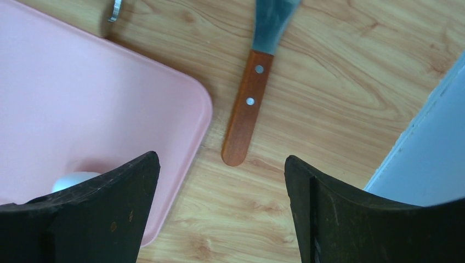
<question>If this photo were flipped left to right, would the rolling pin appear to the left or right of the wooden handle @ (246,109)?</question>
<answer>right</answer>
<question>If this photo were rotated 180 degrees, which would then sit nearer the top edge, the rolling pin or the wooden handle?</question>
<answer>the wooden handle</answer>
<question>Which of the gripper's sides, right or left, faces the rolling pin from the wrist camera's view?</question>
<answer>left</answer>
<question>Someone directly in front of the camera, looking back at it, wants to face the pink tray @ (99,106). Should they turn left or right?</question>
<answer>right</answer>
